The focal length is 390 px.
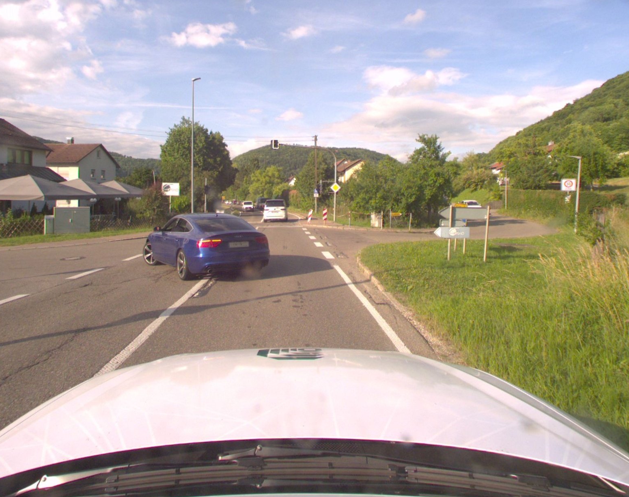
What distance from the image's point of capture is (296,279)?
815cm

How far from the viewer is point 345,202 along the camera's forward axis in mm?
42151

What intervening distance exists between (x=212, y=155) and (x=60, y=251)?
55597mm

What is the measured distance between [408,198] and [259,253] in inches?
811

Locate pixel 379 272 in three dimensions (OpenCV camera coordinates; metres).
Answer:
(1.29, 0.45, 8.29)

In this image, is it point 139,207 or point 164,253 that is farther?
point 139,207

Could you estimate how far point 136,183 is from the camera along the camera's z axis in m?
45.4

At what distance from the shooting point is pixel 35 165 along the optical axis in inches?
1400

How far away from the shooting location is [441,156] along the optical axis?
28245mm

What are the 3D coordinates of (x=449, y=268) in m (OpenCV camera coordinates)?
(3.17, 0.43, 9.82)

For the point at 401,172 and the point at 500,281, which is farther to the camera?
the point at 401,172

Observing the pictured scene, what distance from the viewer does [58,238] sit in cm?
1892

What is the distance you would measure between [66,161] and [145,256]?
4223 cm

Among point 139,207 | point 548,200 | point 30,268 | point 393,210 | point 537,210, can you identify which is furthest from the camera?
point 537,210

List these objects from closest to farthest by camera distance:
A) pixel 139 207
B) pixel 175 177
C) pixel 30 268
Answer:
pixel 30 268 < pixel 139 207 < pixel 175 177

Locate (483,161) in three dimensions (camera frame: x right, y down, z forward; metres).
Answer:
(33.21, -17.25, 79.65)

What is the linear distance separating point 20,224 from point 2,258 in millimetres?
9441

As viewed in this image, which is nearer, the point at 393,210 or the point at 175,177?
the point at 393,210

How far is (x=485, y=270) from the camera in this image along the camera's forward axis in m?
10.0

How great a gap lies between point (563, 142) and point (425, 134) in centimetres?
4541

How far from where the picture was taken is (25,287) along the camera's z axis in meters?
7.90

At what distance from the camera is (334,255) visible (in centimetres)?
1182

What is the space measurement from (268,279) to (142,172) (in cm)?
4434
